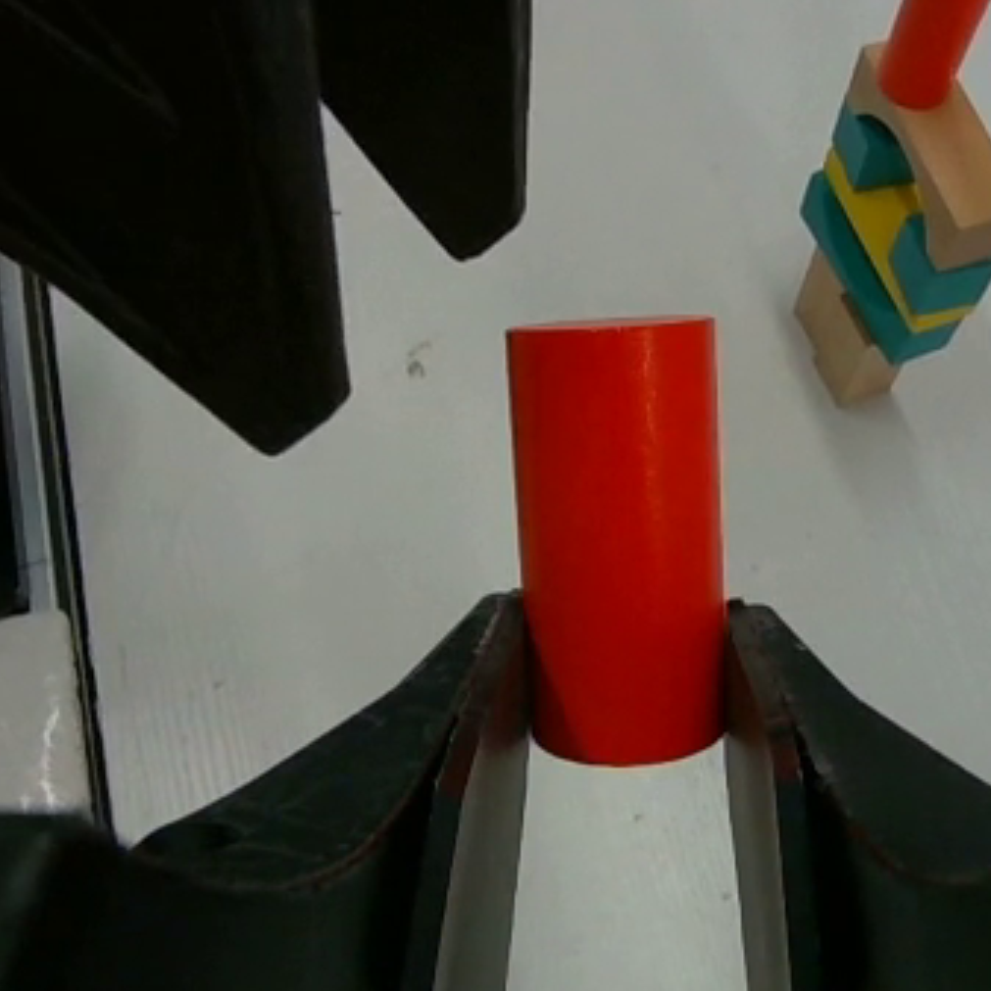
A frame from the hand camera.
**Is the wood block tower lost if only the left half of the frame is kept?**
yes

**Passing an item from the spot of the red cylinder seen at <613, 395> to the spot of the wood block tower, which image direction does it move: left or right?**
right

**In a camera frame with z pointing forward, is the z-offset from the wood block tower to the red cylinder seen at <613, 395> negative or positive?**
negative

**If the red cylinder seen at <613, 395> were pushed directly away from the tan block seen at <848, 357>, would it move to the right or left in the image?**
left

**If the wood block tower and the red cylinder seen at <613, 395> were towed in a line straight toward the camera, would the wood block tower be in front?**
no

